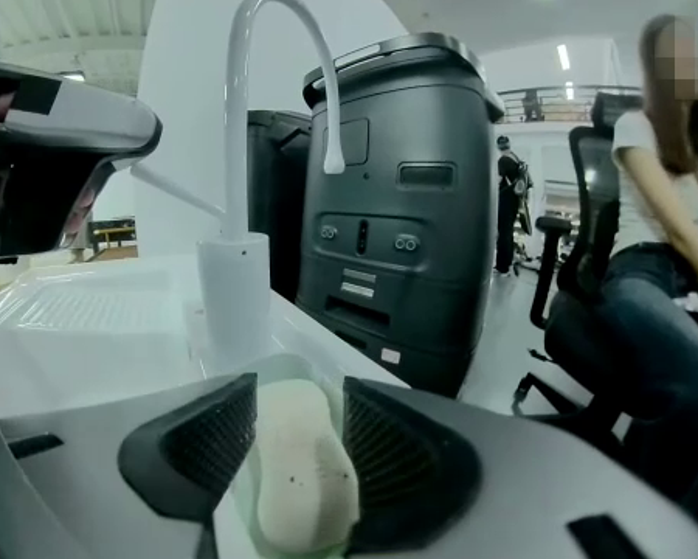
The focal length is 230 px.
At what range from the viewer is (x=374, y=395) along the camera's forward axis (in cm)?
7.8

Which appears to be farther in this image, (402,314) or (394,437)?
(402,314)

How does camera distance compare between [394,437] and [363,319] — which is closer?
[394,437]

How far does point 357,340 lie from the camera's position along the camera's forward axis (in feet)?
0.546

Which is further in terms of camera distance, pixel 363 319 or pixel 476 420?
pixel 363 319

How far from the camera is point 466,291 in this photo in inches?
5.11

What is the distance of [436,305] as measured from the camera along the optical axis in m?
0.136

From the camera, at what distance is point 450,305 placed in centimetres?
13.3

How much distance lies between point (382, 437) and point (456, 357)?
0.289 ft

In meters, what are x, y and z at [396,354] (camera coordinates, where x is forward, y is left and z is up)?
(0.152, -0.032, -0.049)

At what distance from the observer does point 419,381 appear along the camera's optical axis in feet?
0.487

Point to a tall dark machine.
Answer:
(397, 216)

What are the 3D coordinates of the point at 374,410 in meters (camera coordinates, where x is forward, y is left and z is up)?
(0.075, -0.010, -0.044)

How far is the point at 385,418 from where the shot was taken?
0.230ft

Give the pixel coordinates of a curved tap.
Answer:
(236, 123)

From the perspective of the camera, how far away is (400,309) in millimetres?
146

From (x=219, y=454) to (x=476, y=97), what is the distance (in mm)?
206

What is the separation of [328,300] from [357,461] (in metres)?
0.113
